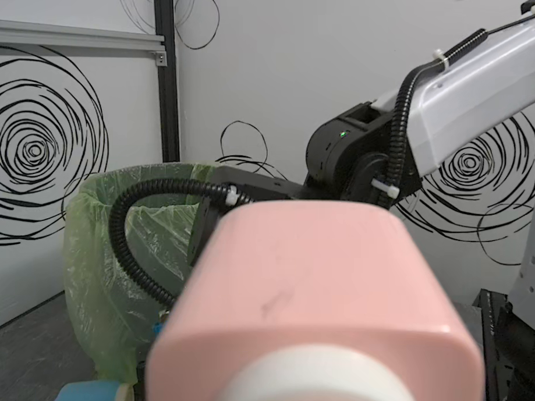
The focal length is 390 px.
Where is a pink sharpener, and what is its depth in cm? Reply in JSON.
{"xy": [315, 366], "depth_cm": 6.0}
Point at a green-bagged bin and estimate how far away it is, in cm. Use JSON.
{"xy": [113, 313], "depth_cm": 39.0}
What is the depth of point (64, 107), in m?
0.703
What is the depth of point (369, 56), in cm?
74.6
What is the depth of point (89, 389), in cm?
39.8
